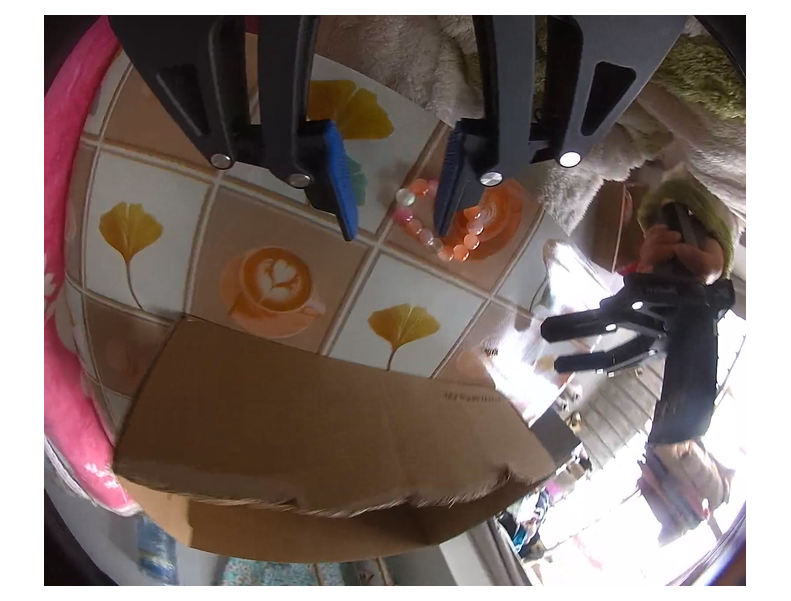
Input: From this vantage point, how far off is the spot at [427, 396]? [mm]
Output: 191 mm
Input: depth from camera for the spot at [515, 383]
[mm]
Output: 273 mm
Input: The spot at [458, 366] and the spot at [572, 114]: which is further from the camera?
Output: the spot at [458, 366]
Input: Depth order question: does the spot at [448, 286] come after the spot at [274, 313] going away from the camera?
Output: yes
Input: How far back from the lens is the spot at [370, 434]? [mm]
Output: 132 mm
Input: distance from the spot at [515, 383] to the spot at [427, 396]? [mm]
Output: 140 mm
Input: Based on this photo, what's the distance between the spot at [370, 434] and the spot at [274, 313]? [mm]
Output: 90 mm
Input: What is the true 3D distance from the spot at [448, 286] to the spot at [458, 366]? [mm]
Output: 83 mm
